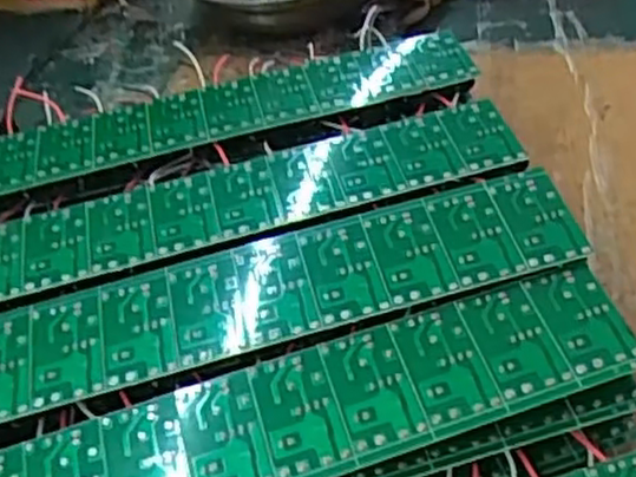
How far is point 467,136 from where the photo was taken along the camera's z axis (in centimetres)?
28.4

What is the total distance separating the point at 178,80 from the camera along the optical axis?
414mm

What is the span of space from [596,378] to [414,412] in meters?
0.049

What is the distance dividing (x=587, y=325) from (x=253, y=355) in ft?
0.304

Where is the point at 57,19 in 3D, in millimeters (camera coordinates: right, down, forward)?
(-141, -119, 466)

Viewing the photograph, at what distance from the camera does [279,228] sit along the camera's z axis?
26.5 centimetres

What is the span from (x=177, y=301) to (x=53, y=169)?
0.274ft

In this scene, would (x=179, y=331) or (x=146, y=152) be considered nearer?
(x=179, y=331)

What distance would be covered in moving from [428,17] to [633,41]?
10.0 cm

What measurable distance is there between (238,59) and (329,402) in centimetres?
22.8

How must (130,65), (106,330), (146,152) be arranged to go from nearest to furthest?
(106,330) → (146,152) → (130,65)

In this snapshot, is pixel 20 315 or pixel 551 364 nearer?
pixel 551 364

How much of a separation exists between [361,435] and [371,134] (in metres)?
0.110

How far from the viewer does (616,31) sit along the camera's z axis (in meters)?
0.390

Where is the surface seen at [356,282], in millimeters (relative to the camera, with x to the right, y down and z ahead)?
(11, 13, 246)

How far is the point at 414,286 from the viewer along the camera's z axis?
243mm

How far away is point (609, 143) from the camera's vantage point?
340 millimetres

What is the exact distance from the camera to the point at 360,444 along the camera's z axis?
217 millimetres

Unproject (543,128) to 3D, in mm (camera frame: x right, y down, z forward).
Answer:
(95, -46, 351)

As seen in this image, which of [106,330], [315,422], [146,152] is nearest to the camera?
[315,422]

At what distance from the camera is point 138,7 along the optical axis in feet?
1.494

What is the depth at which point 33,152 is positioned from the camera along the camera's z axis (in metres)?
0.314

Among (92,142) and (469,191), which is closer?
(469,191)
